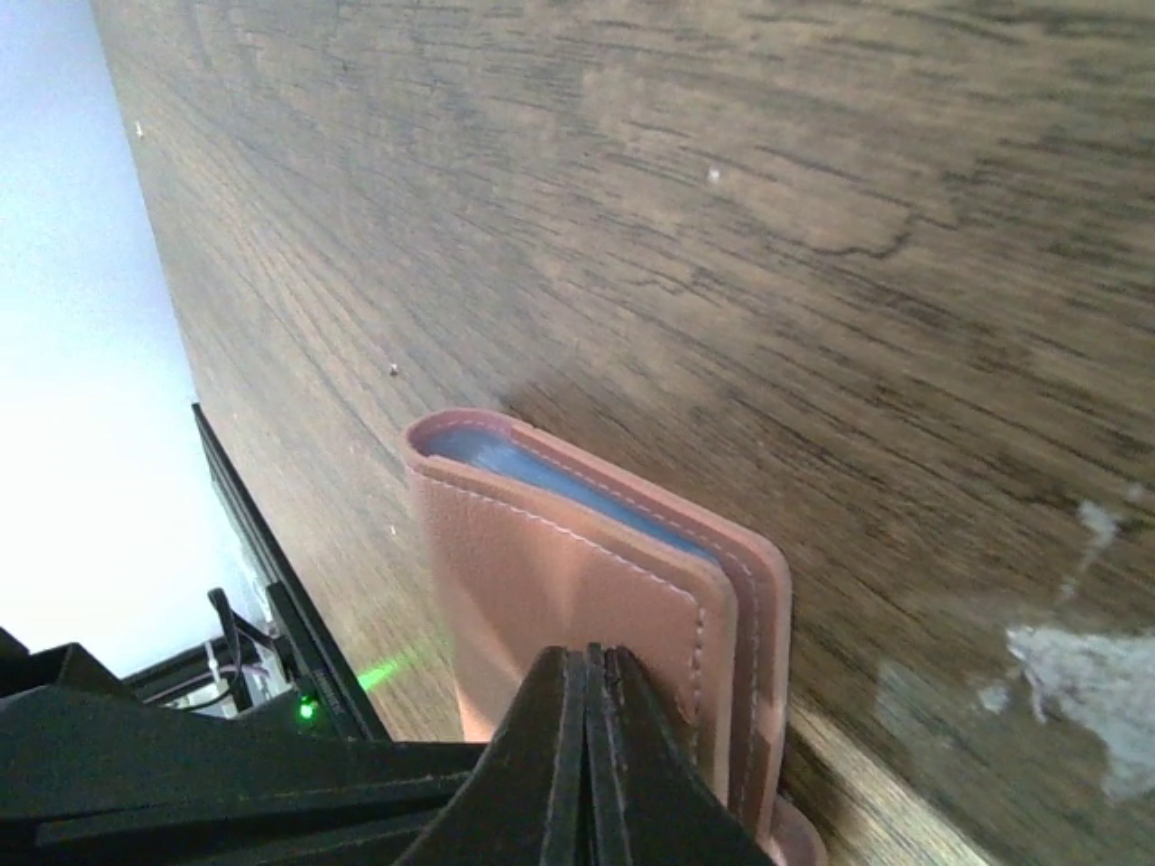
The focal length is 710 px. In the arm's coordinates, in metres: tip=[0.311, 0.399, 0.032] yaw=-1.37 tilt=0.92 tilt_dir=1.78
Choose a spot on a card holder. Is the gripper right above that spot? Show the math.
Card holder: pixel (554, 549)
Where the gripper would land: (599, 679)
Error right in the picture: about -0.012 m
Error up in the picture: about 0.015 m
Picture right, in the arm's axes = (cos(yaw), sin(yaw)) = (cos(-1.37), sin(-1.37)) = (0.199, -0.980)
Picture up, in the arm's axes = (-sin(yaw), cos(yaw)) = (0.980, 0.199)
Move = error right * picture right + error up * picture up = -0.012 * (0.199, -0.980) + 0.015 * (0.980, 0.199) = (0.012, 0.015) m
Target = tip + move = (0.311, 0.399) + (0.012, 0.015) = (0.323, 0.414) m
Distance to move = sqrt(0.012^2 + 0.015^2) = 0.019 m
Lined up (within 0.02 m)? 0.019 < 0.02, so yes
